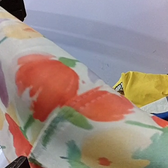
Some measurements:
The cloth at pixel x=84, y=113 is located 0.047 meters from the end effector's fingertips.
